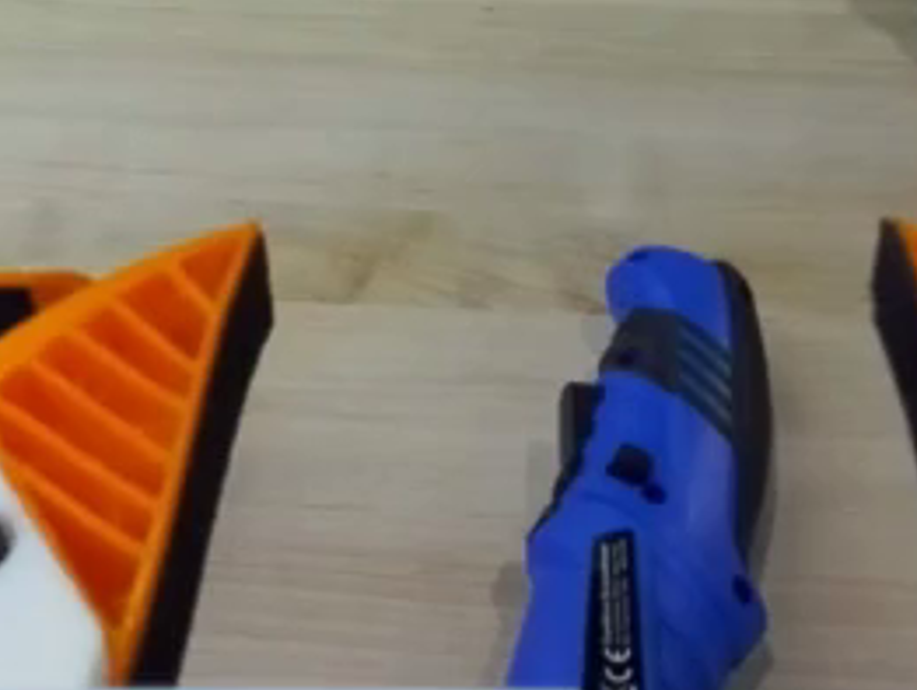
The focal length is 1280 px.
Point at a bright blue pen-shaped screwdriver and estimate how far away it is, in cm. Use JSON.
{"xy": [649, 537], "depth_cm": 28.9}
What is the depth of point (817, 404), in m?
0.37
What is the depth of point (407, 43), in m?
0.52
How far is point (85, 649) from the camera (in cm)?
11.0
